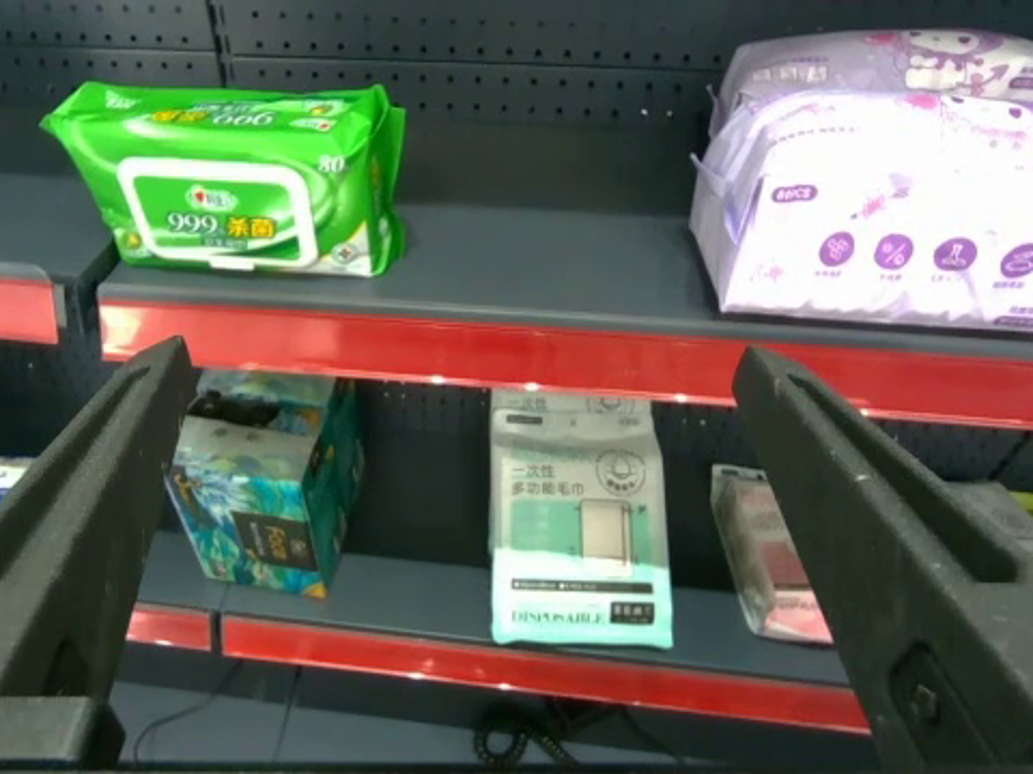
Based on the photo, the length of the green wipes pack is estimated at 18.6 cm.
The breadth of the green wipes pack is about 10.7 cm.
The estimated depth of the lilac packs from the camera is 36.3 cm.
